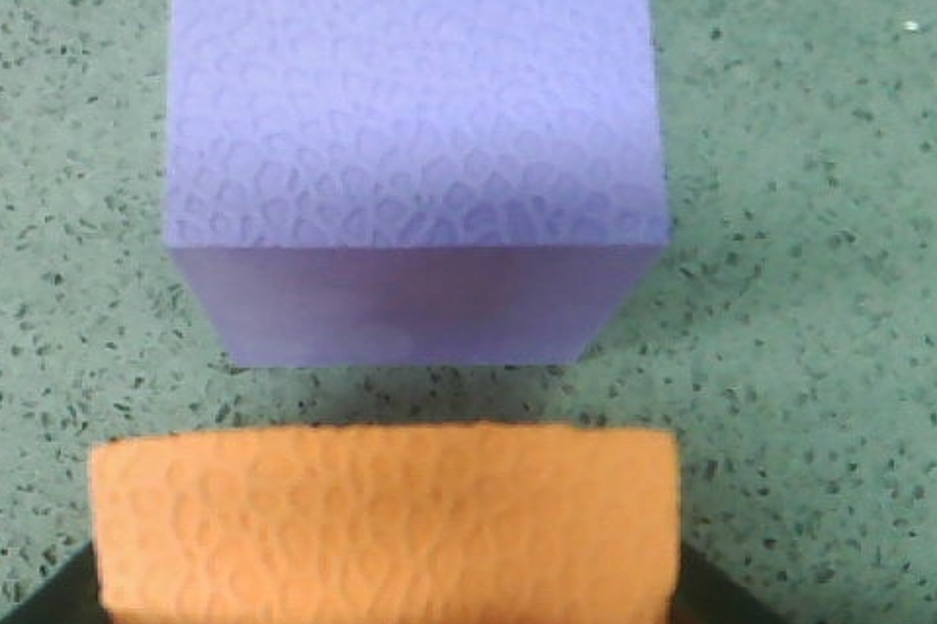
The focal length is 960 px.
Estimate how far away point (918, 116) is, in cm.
18.1
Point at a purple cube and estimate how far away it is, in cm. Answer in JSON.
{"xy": [415, 135], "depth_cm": 11.6}
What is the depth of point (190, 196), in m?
0.114
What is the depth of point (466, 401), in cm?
16.7
